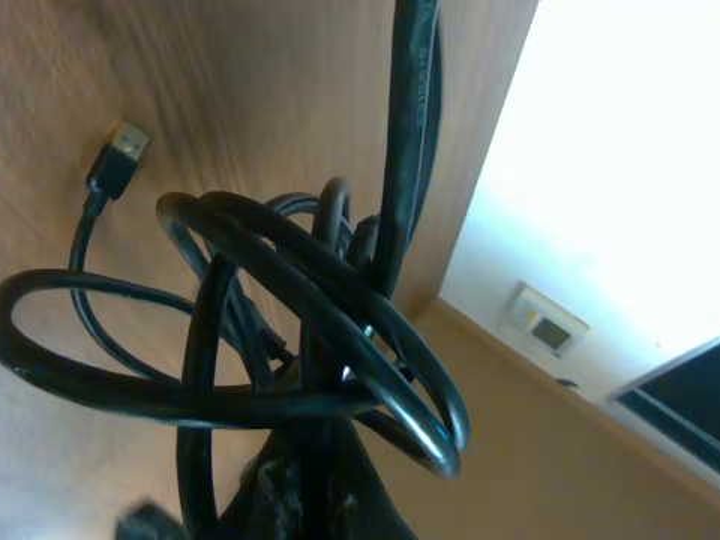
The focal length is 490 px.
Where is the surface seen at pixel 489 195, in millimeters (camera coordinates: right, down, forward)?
(196, -113, 759)

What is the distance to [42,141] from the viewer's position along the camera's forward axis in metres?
0.177

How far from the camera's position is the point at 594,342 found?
2.754 feet

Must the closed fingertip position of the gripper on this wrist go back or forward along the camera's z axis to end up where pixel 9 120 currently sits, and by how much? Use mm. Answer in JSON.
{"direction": "forward", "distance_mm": 68}

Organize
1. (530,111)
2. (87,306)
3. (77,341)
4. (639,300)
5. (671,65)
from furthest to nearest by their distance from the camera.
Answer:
1. (639,300)
2. (530,111)
3. (671,65)
4. (77,341)
5. (87,306)

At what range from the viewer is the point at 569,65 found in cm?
52.8

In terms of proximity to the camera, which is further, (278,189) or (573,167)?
(573,167)

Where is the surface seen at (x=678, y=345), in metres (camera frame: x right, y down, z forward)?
(0.445, 0.106, 0.713)

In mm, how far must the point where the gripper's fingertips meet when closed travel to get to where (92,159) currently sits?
170

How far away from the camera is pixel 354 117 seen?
1.153 ft

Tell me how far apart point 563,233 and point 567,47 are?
0.273 m

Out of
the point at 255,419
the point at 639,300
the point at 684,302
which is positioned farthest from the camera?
the point at 639,300

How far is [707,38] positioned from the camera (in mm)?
433

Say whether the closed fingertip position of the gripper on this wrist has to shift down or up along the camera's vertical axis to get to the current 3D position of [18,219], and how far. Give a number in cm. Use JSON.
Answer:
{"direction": "up", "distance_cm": 5.5}

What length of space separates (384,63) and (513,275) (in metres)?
0.596

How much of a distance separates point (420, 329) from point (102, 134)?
92.6 centimetres

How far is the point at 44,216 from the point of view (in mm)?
197

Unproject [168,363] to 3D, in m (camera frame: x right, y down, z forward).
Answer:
(-0.142, 0.069, 0.351)

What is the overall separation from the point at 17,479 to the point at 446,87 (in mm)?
447

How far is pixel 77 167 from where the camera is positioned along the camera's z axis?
0.642 ft

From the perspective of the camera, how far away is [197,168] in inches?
10.02

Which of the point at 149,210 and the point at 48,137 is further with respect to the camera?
the point at 149,210

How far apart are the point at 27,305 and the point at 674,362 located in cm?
84.2

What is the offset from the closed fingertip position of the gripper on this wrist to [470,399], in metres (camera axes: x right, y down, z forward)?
(0.225, 0.224, 0.892)

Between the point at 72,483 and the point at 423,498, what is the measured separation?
68.2 centimetres

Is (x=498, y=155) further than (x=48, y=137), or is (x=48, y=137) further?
(x=498, y=155)

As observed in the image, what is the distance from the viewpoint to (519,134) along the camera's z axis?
635 mm
